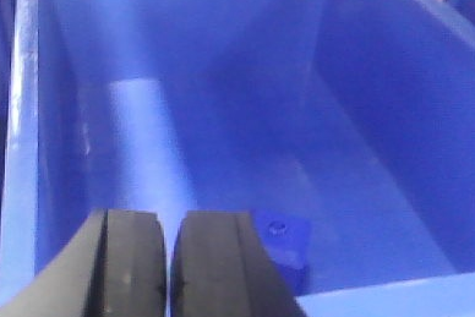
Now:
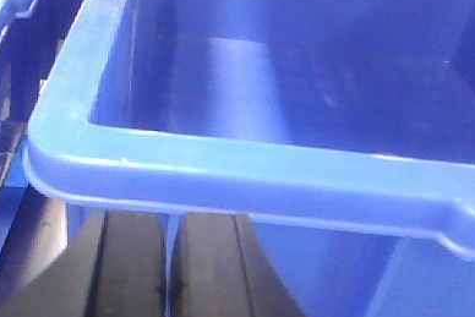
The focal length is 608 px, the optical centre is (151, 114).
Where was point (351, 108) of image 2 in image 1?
[237, 133]
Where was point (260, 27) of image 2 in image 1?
[149, 68]
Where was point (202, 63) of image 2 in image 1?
[106, 114]
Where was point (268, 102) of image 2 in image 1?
[168, 144]
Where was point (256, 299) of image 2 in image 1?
on the gripper
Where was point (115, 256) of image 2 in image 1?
on the gripper
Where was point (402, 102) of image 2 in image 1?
[277, 116]
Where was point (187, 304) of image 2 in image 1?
on the gripper
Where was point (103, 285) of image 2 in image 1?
on the gripper
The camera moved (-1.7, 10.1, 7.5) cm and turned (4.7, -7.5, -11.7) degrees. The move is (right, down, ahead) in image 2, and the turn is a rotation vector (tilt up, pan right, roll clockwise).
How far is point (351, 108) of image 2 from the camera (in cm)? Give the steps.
In image 1: (237, 133)
Lens distortion: small
Corrected for the turn = (237, 133) rotated by (-4.7, 7.5, 11.7) degrees = (310, 210)
Parallax in y = 210 - 108 = 102 px
Pixels from centre = 210 - 114 = 96 px
Depth = (focal length * move down - pixels from centre * move ahead) / parallax = (608 * 10.1 - 96 * 7.5) / 102 = (6140.8 - 720) / 102 = 5420.8 / 102 = 53.1 cm
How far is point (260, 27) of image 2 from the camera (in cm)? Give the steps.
In image 1: (149, 68)
Lens distortion: small
Corrected for the turn = (149, 68) rotated by (-4.7, 7.5, 11.7) degrees = (233, 126)
Parallax in y = 126 - 27 = 99 px
Pixels from centre = 126 - 114 = 12 px
Depth = (focal length * move down - pixels from centre * move ahead) / parallax = (608 * 10.1 - 12 * 7.5) / 99 = (6140.8 - 90) / 99 = 6050.8 / 99 = 61.1 cm
